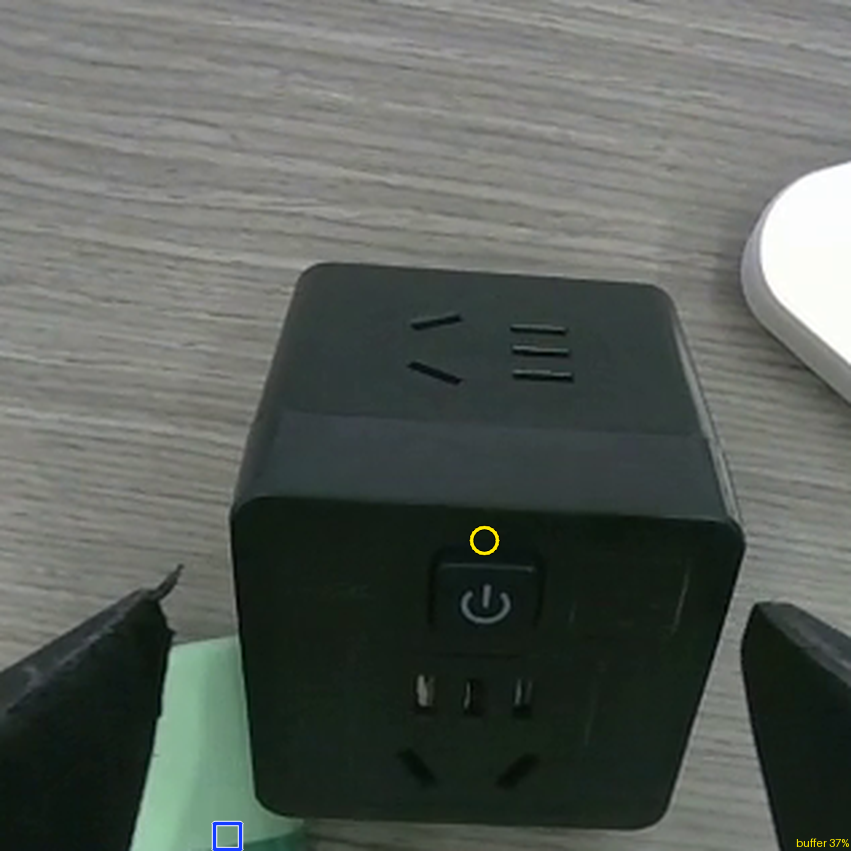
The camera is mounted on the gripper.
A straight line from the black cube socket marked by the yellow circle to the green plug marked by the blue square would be 7.1 centimeters long.
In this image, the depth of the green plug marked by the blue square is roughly 15.9 centimeters.
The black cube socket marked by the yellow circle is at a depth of 12.2 centimeters.
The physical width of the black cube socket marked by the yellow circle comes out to 6.0 centimeters.
